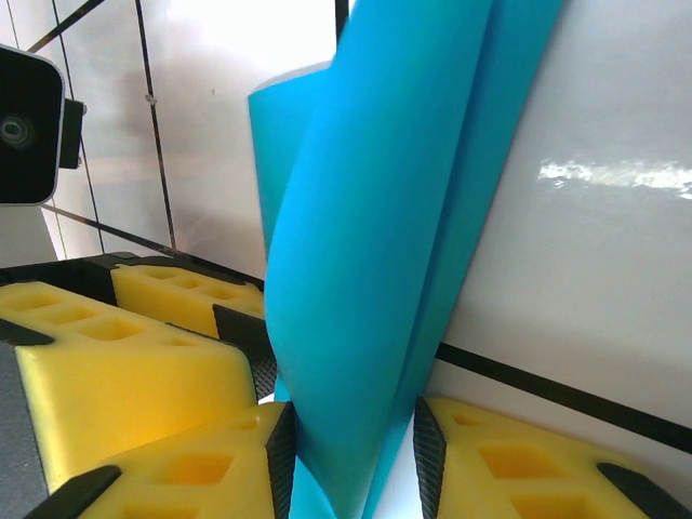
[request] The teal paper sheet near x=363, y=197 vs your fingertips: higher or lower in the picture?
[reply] higher
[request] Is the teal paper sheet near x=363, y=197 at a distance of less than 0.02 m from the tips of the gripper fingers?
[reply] no
